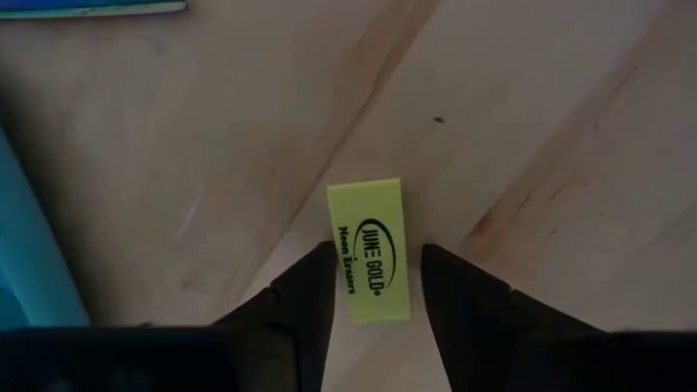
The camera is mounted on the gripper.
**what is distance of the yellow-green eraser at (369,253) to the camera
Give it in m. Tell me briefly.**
I'd say 0.106 meters.

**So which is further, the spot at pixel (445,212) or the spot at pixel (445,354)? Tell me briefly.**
It's the spot at pixel (445,212).

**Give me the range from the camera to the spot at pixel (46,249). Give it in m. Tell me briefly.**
Close to 0.096 meters.

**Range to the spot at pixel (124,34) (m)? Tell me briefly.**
Maybe 0.094 meters.

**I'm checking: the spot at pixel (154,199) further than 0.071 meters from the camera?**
yes

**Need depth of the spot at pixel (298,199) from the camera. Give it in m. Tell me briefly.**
Depth: 0.109 meters.

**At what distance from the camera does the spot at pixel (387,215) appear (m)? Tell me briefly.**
0.102 meters from the camera.

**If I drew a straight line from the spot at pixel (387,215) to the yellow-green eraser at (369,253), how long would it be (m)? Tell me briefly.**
About 0.013 meters.

